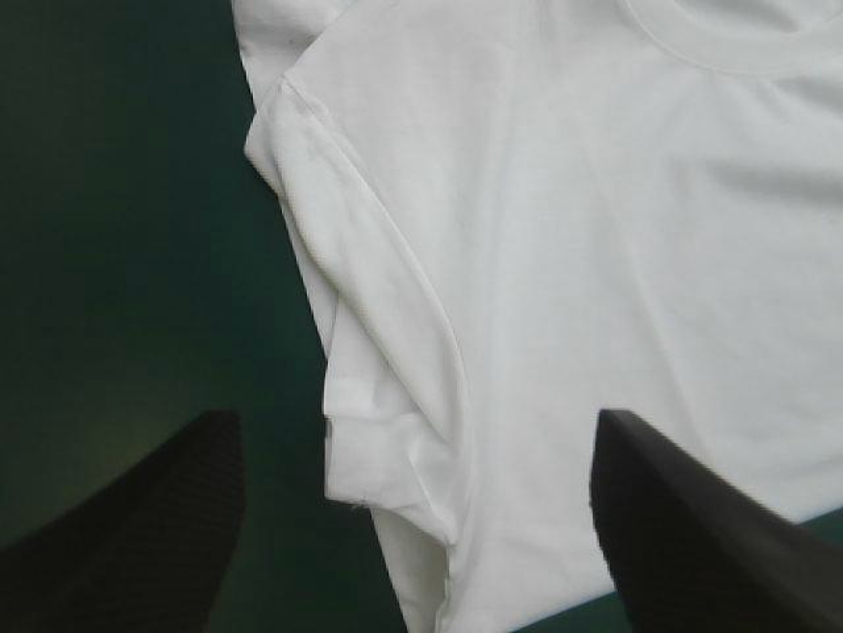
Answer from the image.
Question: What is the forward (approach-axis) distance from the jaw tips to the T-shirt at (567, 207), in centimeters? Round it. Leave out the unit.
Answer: 22

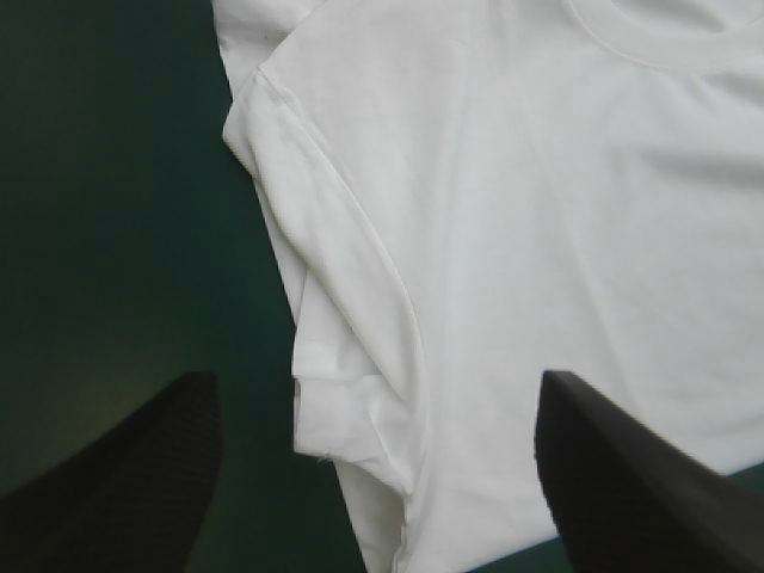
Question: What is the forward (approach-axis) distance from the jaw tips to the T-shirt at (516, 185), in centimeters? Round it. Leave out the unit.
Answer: 22

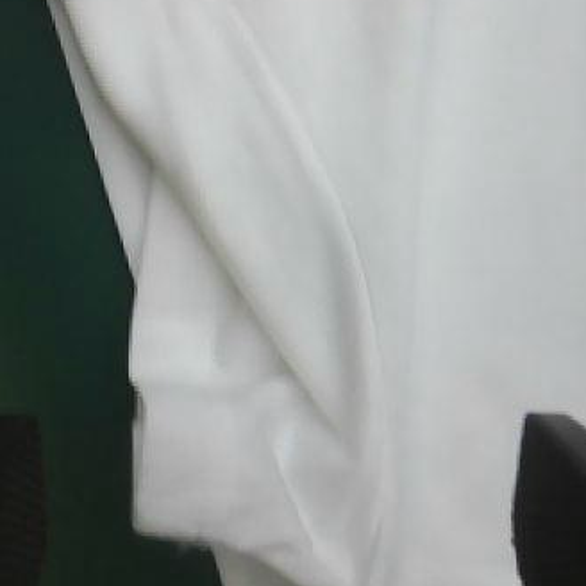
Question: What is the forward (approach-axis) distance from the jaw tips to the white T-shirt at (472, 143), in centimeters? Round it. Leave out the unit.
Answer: 15

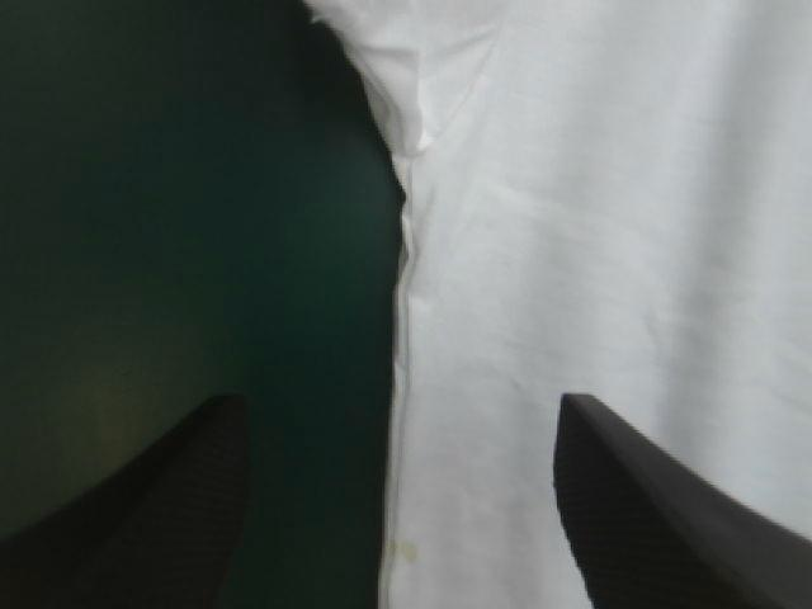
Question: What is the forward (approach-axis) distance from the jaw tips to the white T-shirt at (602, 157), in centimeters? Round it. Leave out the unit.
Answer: 6

